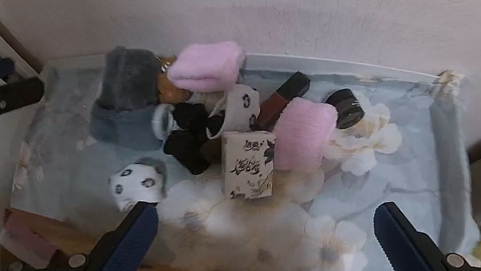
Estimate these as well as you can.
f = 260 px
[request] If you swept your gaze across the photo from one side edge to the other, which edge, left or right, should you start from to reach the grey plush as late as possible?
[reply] right
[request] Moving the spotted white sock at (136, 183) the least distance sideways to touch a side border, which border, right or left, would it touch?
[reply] left
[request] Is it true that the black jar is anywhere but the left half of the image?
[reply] yes
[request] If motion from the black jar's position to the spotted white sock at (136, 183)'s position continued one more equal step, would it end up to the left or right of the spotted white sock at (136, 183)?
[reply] left
